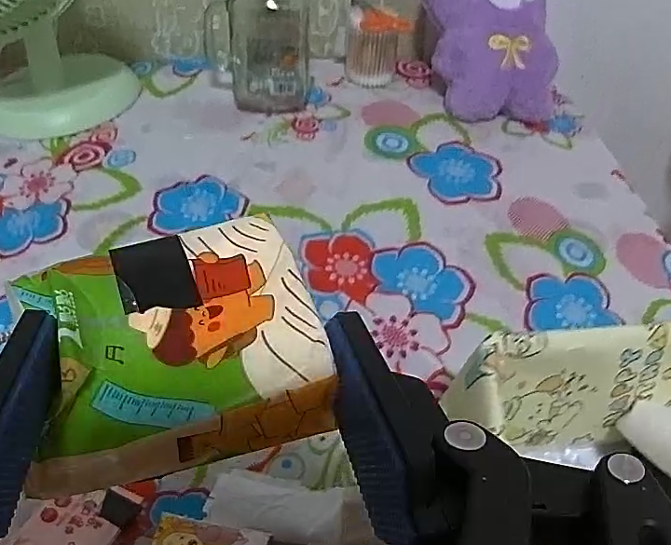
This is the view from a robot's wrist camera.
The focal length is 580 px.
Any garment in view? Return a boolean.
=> false
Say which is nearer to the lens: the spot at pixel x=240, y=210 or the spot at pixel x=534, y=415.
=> the spot at pixel x=534, y=415
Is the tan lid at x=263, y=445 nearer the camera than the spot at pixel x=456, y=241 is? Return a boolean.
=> I can't spot any tan lid.
